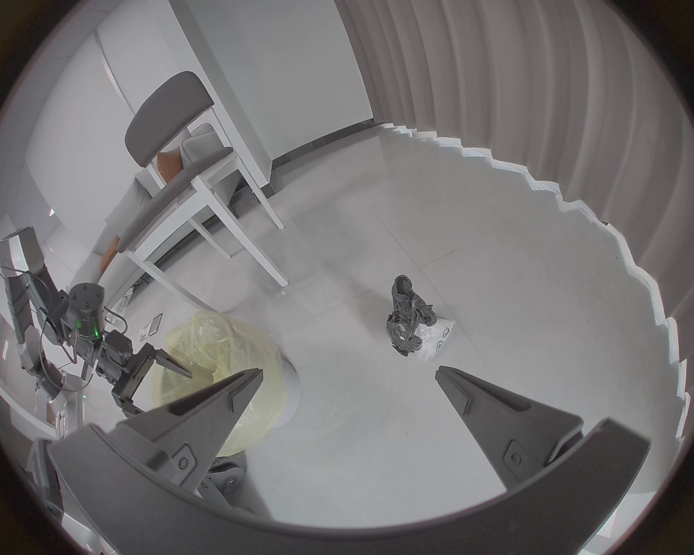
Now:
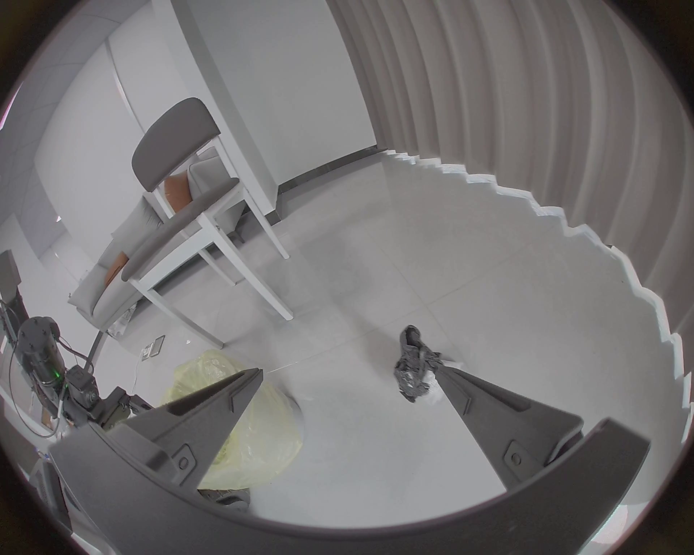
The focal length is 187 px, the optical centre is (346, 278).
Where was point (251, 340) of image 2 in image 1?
[244, 310]
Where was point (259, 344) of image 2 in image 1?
[252, 312]
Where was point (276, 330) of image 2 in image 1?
[267, 298]
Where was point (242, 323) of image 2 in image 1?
[236, 295]
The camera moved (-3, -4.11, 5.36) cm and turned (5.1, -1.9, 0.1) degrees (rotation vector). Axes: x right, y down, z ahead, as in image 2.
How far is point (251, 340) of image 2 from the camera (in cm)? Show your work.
Match in image 1: (244, 310)
Lens distortion: too large to triangulate
Estimated depth ≈ 60.4 cm
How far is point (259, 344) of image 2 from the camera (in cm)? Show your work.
Match in image 1: (252, 312)
Lens distortion: too large to triangulate
Estimated depth ≈ 58.3 cm
